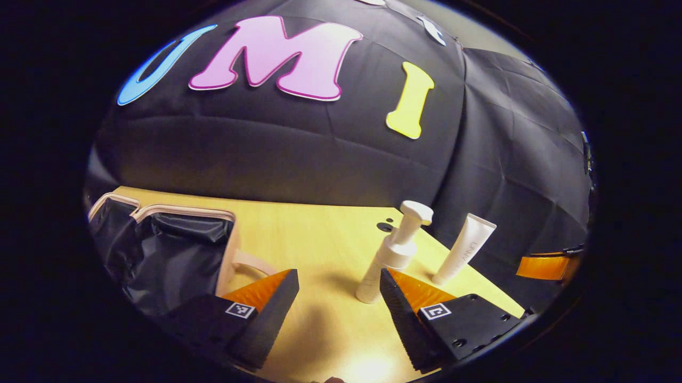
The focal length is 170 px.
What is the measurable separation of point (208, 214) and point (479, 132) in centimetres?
96.3

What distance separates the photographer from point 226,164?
1.144ft

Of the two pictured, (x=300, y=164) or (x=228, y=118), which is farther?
(x=300, y=164)

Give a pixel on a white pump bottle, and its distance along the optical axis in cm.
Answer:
[394,253], 17.9 cm

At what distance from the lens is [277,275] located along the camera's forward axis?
0.119 m

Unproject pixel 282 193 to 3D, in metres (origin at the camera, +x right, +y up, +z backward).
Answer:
(-0.174, 0.005, -0.459)

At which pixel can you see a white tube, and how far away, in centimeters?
(463, 249), 24.8 centimeters

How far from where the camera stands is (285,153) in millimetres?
394

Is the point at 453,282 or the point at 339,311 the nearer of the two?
the point at 339,311

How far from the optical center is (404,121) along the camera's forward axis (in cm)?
46.3

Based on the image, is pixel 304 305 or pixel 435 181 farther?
pixel 435 181

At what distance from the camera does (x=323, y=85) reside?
31.9cm

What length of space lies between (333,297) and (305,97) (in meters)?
0.458

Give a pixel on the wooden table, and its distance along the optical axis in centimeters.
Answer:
(319,239), 38.9 centimeters

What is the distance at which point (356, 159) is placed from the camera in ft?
1.559

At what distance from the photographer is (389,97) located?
40.2 cm

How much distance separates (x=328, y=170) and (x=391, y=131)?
0.752ft

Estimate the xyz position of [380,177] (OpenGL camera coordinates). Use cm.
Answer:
(11.6, 6.5, -54.7)

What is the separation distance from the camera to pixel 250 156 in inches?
14.25

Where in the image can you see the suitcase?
[170, 250]

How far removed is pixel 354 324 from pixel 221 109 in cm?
52.6
